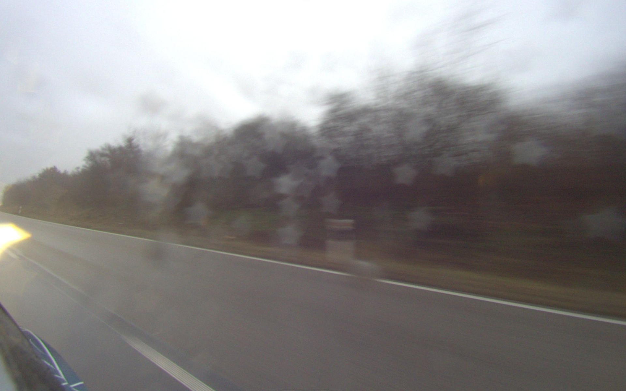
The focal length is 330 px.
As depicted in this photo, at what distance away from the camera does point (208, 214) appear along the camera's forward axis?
17.9m

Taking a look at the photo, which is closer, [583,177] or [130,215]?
[583,177]

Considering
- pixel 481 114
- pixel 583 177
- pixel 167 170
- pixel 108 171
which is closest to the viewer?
pixel 583 177

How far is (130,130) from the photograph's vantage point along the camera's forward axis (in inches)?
1045

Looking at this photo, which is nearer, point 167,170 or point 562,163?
point 562,163

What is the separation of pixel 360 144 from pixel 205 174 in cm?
1106

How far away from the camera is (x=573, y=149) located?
7975mm

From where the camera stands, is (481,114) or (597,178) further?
(481,114)

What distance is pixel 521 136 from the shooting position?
9.01m

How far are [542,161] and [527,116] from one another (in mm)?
1277

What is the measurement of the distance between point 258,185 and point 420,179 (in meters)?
8.12

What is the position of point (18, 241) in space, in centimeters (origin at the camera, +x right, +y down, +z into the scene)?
(-1152, 183, 1293)

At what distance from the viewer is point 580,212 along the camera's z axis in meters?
7.59

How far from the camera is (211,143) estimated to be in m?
20.1

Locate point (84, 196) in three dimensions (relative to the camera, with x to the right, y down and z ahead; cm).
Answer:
(-2310, 20, 3364)

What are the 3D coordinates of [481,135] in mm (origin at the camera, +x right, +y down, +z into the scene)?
(5009, -1651, 9427)

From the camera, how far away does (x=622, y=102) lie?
25.2ft

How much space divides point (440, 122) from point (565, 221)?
4235mm

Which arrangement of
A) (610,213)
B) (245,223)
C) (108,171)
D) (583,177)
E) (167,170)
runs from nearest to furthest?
(610,213), (583,177), (245,223), (167,170), (108,171)

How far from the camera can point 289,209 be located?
46.5 feet

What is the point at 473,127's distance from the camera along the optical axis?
9.87 metres

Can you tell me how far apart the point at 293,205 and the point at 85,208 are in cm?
3065

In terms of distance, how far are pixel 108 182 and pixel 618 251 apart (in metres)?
35.6
